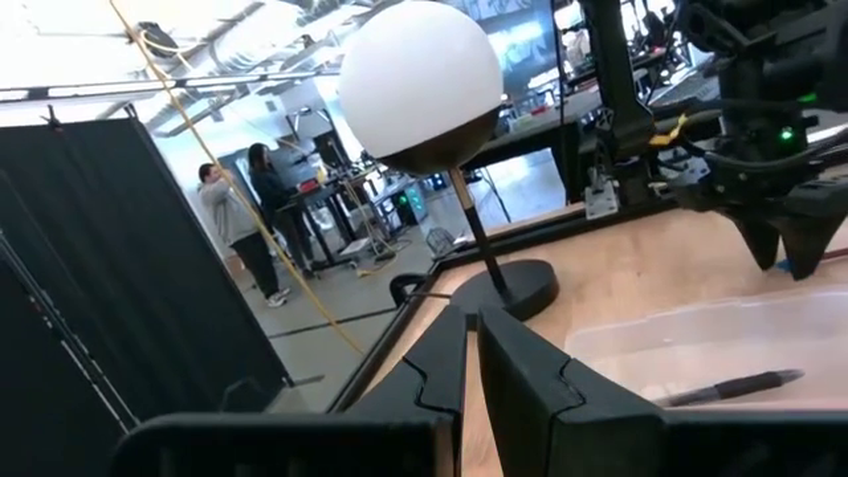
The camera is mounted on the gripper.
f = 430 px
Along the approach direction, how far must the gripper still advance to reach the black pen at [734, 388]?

~16 centimetres.

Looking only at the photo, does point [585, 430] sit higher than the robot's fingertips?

No.

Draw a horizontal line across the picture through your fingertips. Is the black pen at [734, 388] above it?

No.

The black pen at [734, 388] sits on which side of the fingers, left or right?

Right.

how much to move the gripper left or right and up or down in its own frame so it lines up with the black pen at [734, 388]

22 centimetres right, 15 centimetres down.

